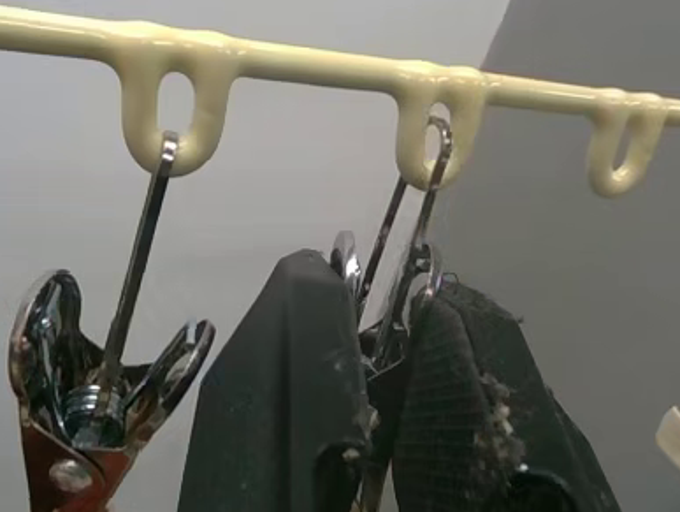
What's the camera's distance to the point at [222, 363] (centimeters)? I'd estimate 7.6 centimeters.
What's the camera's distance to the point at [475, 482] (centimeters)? I'd estimate 6.7 centimeters.
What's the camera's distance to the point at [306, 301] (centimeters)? I'd estimate 8.1 centimeters.
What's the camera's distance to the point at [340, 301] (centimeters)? I'd estimate 8.1 centimeters.
